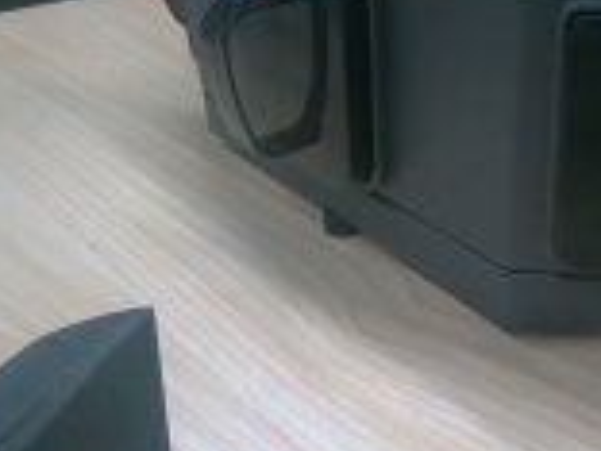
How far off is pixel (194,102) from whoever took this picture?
Roughly 0.517 m from the viewpoint.
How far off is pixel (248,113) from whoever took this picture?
Roughly 0.346 m from the viewpoint.
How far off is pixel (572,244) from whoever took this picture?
Roughly 0.263 m from the viewpoint.
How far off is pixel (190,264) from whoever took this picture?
Roughly 0.361 m from the viewpoint.
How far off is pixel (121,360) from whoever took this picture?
Roughly 0.094 m from the viewpoint.
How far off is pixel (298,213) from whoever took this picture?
Roughly 0.391 m from the viewpoint.
